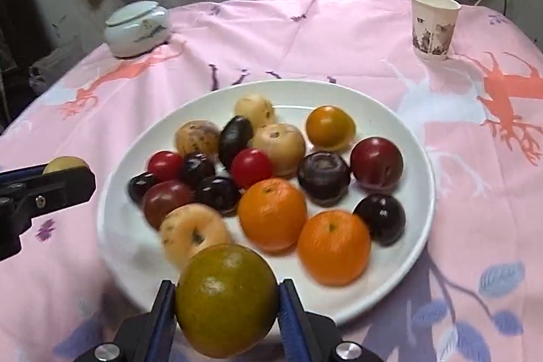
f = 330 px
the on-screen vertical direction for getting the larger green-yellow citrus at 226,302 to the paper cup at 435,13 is up
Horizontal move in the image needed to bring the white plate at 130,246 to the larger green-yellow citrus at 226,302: right.
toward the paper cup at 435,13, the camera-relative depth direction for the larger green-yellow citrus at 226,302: farther
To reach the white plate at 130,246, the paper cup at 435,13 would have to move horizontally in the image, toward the left.
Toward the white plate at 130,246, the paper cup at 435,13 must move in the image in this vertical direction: down.
